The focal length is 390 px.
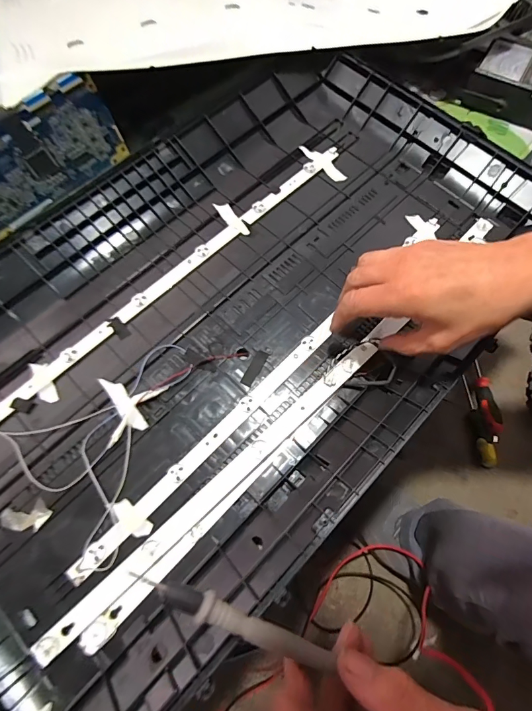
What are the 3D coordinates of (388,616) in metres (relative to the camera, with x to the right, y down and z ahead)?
(0.177, 0.374, 0.533)

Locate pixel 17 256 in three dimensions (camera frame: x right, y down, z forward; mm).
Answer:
(-246, -99, 415)

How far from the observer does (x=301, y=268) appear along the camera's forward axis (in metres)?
0.420

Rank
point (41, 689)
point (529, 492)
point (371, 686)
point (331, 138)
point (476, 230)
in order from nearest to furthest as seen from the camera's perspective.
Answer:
point (371, 686) → point (41, 689) → point (476, 230) → point (331, 138) → point (529, 492)

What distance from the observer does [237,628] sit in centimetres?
17.9

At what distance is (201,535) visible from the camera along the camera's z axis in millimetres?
324

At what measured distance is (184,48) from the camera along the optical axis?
1.645 feet

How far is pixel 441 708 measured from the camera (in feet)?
0.559

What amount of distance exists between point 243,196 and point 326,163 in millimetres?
112

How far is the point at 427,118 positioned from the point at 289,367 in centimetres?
35.6

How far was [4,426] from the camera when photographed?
376 millimetres

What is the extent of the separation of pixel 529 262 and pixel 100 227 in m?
0.409

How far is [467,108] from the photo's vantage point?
0.556m

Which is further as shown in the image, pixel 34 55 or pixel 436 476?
pixel 436 476

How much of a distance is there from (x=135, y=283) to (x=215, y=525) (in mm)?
260

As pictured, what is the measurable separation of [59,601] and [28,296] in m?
0.283

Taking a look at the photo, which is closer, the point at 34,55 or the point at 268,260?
the point at 268,260

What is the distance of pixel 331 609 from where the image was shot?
545 mm

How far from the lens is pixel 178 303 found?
41.5 cm

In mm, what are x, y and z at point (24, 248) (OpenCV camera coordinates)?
(-241, -108, 417)

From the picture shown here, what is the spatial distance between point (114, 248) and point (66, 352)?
0.125 meters

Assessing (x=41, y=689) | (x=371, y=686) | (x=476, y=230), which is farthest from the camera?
(x=476, y=230)

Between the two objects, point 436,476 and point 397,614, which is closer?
point 397,614
